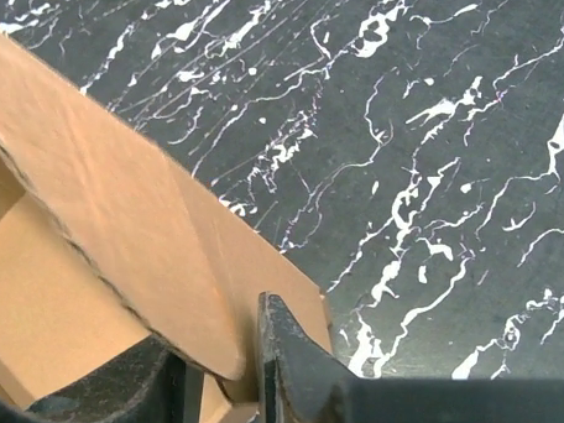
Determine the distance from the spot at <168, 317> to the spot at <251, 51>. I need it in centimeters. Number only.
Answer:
37.7
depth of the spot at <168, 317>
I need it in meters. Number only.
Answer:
0.097
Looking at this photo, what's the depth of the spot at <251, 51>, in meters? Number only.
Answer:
0.443
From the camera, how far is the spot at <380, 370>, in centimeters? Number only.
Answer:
32.2
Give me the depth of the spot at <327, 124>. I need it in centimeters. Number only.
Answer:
40.3
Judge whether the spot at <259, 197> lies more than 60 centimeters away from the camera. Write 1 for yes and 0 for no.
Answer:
0
